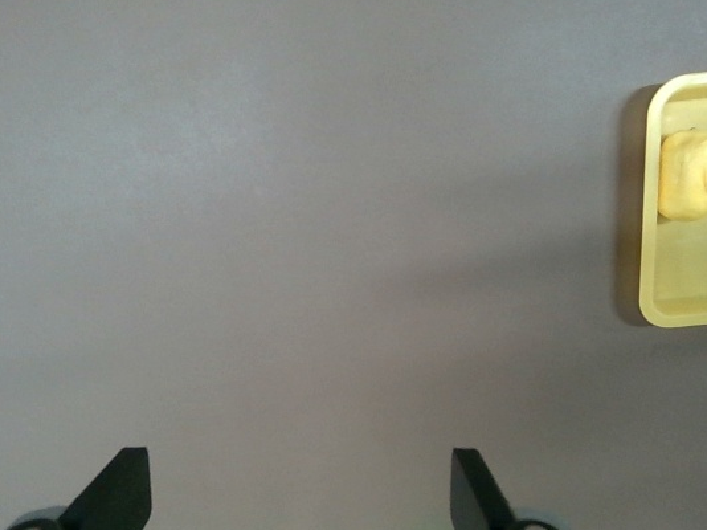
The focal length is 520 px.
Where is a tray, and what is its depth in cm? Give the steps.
Position in the image: (695, 281)
Opposite edges: (696, 74), (696, 323)
Span in pixels = 323 - 74 = 249 px
Real span: about 25.6 cm
Depth = focal length * real span / span in pixels = 520 * 25.6 / 249 = 53.5 cm
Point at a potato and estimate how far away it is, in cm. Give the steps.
Position in the image: (693, 163)
Opposite edges: (693, 130), (693, 219)
Span in pixels = 219 - 130 = 89 px
Real span: about 8.6 cm
Depth = focal length * real span / span in pixels = 520 * 8.6 / 89 = 50.2 cm
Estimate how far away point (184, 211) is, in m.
0.558
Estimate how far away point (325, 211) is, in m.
0.554
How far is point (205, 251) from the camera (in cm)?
56.8
